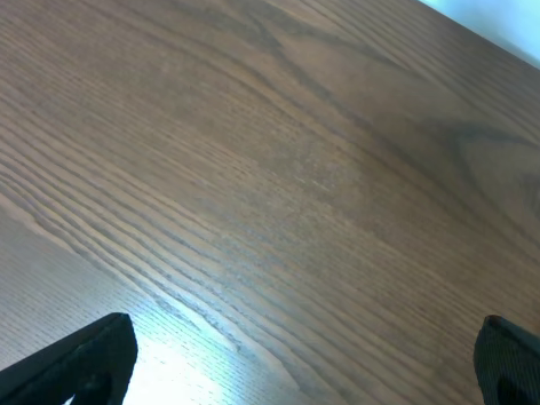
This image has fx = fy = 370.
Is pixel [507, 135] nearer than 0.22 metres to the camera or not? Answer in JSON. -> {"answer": false}
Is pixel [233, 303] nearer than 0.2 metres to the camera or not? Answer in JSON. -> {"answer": false}
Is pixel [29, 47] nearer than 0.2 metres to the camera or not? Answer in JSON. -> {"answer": false}
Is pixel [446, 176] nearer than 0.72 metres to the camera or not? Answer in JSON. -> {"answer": true}
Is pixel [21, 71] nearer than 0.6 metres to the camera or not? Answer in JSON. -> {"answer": true}
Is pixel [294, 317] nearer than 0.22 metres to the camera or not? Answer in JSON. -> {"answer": false}
